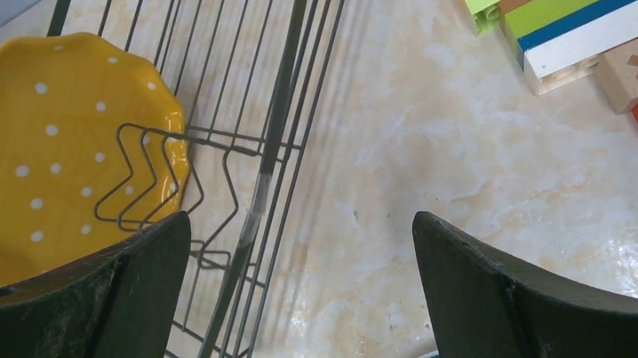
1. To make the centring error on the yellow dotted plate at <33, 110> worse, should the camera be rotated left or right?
right
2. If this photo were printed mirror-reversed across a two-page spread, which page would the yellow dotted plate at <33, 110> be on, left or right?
right
